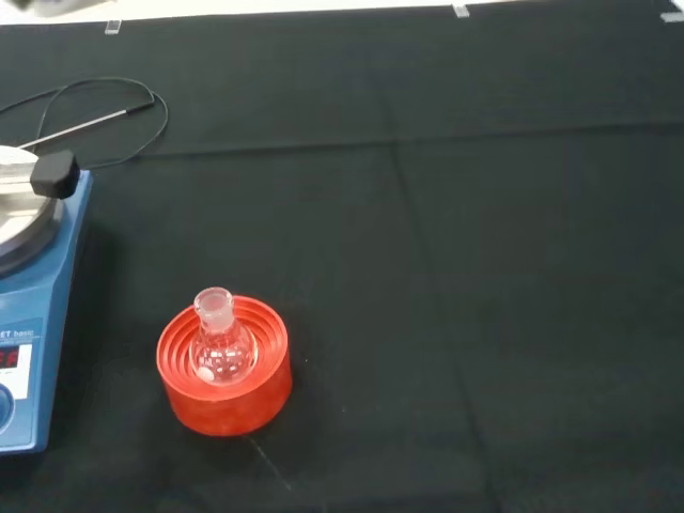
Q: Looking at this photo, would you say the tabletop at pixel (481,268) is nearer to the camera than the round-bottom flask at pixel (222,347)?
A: no
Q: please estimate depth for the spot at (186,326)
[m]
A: ~0.491 m
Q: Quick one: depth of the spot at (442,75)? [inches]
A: ~32.8 in
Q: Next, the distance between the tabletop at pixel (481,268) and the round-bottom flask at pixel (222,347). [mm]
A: ~256 mm
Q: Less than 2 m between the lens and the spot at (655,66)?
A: yes
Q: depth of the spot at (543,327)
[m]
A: ~0.548 m
